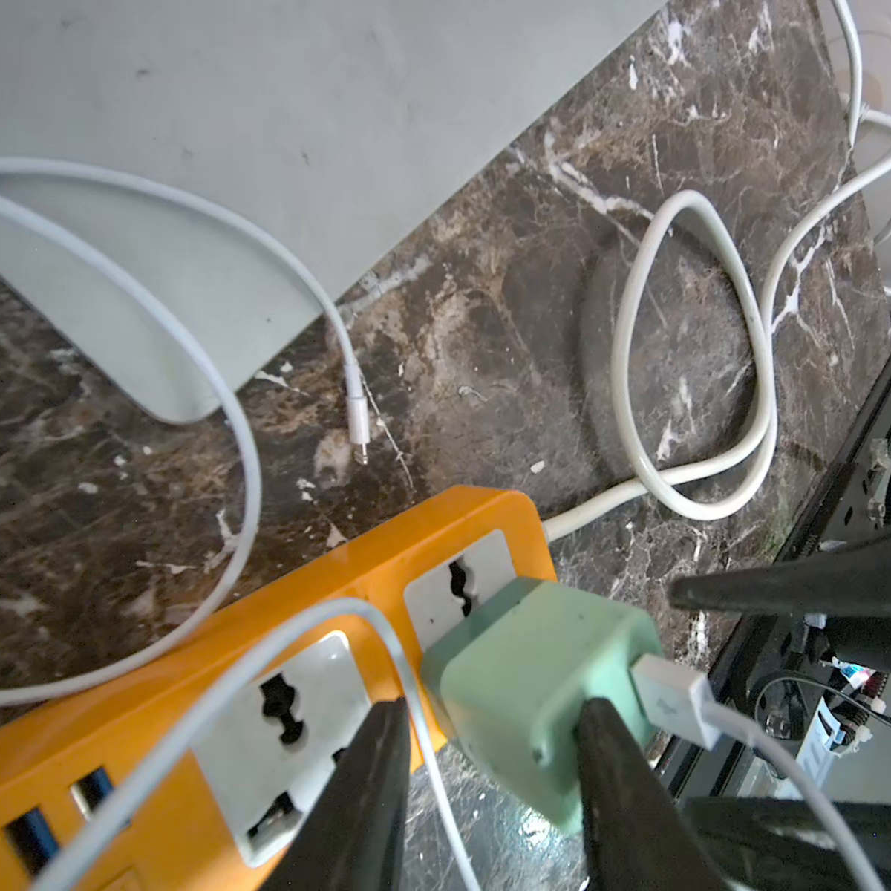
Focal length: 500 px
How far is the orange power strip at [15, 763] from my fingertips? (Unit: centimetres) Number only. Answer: 8.3
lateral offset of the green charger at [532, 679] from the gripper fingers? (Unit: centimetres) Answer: 0.9 to the right
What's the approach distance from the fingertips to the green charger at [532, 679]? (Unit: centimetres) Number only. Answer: 0.8
